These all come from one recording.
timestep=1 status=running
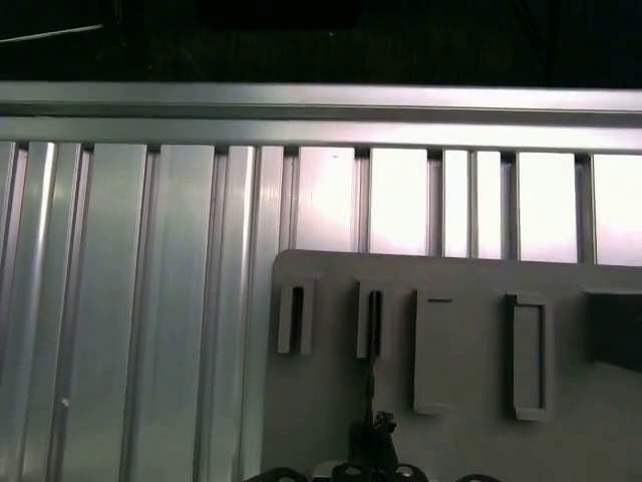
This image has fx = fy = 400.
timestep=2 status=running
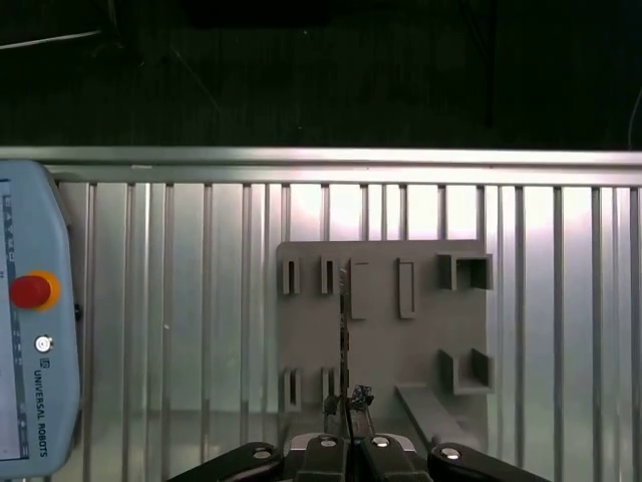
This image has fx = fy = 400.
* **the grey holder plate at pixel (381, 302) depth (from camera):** 39.1 centimeters.
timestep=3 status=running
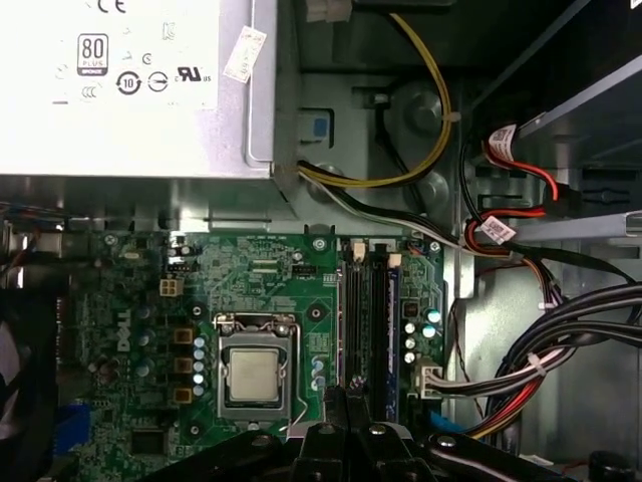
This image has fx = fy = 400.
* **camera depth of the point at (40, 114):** 11.0 centimeters.
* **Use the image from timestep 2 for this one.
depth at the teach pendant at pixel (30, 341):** 35.9 centimeters.
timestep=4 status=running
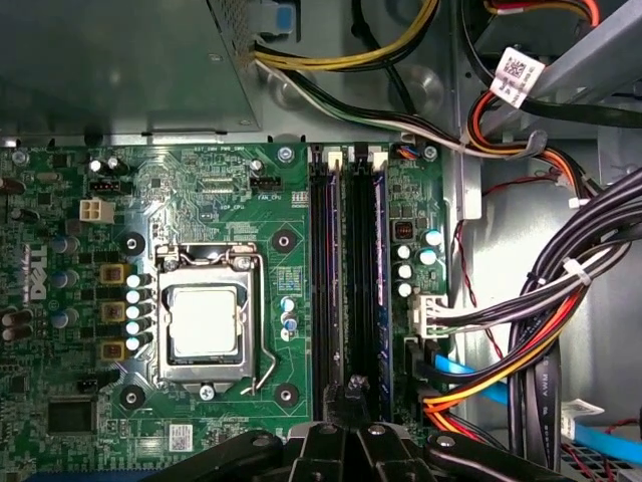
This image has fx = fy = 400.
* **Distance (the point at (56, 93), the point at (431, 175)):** 17.0 centimeters.
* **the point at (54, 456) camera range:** 18.9 centimeters.
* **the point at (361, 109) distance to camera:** 19.7 centimeters.
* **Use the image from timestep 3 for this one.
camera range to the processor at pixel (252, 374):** 24.4 centimeters.
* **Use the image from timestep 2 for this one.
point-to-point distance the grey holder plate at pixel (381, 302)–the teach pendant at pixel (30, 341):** 32.9 centimeters.
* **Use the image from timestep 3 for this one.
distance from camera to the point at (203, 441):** 24.8 centimeters.
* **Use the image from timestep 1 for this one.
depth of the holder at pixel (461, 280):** 20.3 centimeters.
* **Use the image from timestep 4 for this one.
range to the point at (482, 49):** 20.1 centimeters.
